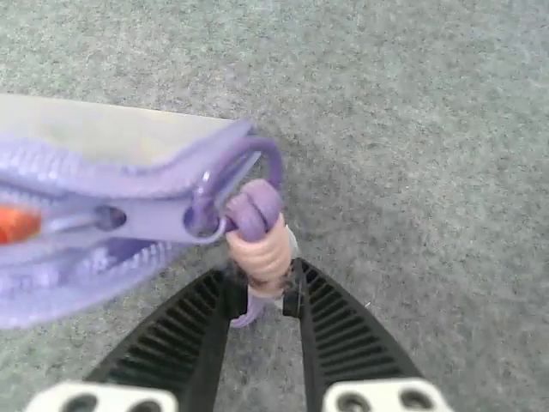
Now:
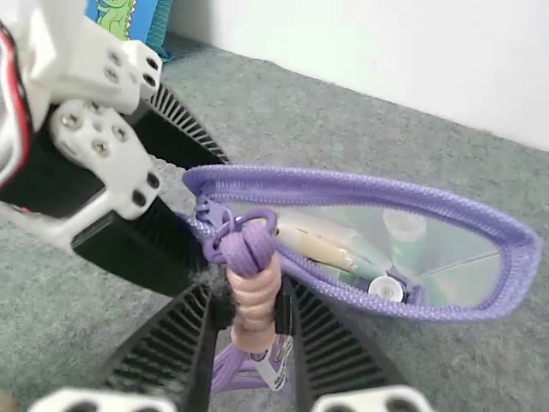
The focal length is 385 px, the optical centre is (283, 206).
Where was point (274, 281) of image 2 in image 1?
moved
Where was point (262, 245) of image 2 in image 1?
moved
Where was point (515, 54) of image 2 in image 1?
out of view
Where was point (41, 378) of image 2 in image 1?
out of view
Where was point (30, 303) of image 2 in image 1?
out of view
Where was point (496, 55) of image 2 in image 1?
out of view
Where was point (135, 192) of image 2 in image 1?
moved
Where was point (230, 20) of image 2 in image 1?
out of view
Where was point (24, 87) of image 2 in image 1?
out of view
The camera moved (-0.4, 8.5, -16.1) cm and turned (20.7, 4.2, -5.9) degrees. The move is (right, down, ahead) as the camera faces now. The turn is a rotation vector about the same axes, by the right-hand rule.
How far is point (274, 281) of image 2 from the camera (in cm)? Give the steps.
Match in image 1: it moved, so can't triangulate
Depth by eye ≈ 12.1 cm
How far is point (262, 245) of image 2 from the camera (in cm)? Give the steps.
Match in image 1: it moved, so can't triangulate
Depth by eye ≈ 11.3 cm
